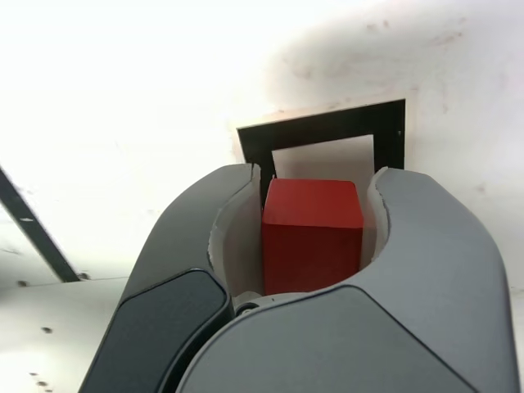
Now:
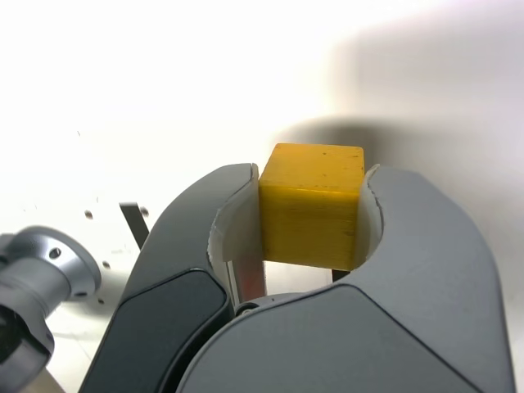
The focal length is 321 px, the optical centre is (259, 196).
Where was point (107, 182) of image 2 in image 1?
out of view
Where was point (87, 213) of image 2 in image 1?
out of view
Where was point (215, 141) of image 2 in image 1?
out of view
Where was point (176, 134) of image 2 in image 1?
out of view
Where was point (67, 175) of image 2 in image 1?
out of view
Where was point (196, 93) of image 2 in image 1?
out of view
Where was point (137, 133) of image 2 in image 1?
out of view
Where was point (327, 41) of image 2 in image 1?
out of view
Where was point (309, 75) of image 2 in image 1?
out of view
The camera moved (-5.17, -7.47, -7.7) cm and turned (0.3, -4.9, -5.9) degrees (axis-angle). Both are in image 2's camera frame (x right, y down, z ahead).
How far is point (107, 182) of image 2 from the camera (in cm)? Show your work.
In image 1: out of view, so can't triangulate
Depth ≈ 29.0 cm
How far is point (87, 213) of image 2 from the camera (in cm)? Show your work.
In image 1: out of view, so can't triangulate
Depth ≈ 31.5 cm
